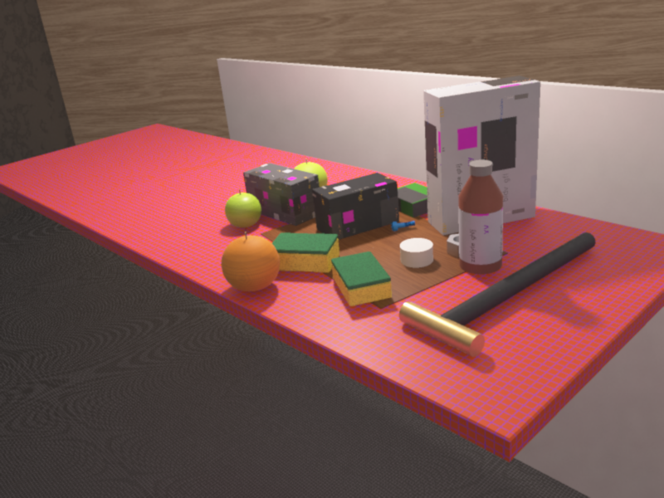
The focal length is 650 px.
Q1. Does the bottle at (480, 221) appear closer to the camera than the box at (283, 192) in this picture? (Y/N)
A1. Y

Q2. Report the depth value at the sponge at (306, 251). [meters]
A2. 0.935m

Q3. What's the depth of pixel (313, 259) in this frame (meters)?
A3. 0.937m

Q4. The bottle at (480, 221) and the box at (283, 192): distance (meters)?
A4. 0.377m

Q5. quick check: pixel (265, 386) or pixel (435, 300) closer to cam?
A5. pixel (435, 300)

